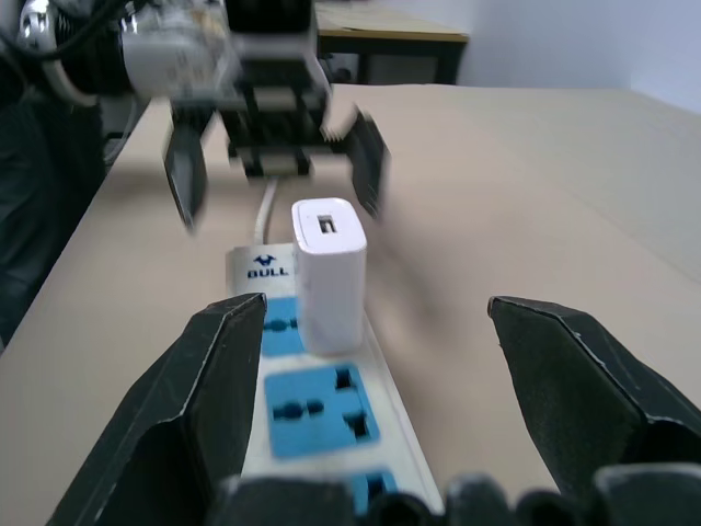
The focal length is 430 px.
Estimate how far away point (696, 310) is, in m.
0.264
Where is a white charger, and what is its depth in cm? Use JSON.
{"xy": [330, 236], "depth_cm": 17.0}
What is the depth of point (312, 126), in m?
0.219
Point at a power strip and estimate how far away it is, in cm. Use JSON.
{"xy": [330, 415], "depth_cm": 16.0}
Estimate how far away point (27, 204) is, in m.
0.832
